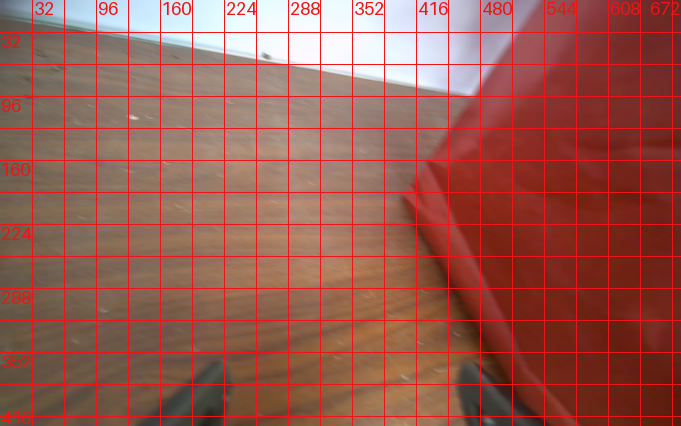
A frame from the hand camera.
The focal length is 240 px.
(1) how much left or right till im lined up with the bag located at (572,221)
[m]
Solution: Right by 0.130 m
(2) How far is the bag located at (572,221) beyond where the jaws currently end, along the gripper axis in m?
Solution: 0.058 m
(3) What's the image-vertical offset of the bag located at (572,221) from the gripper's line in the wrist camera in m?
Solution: Up by 0.031 m
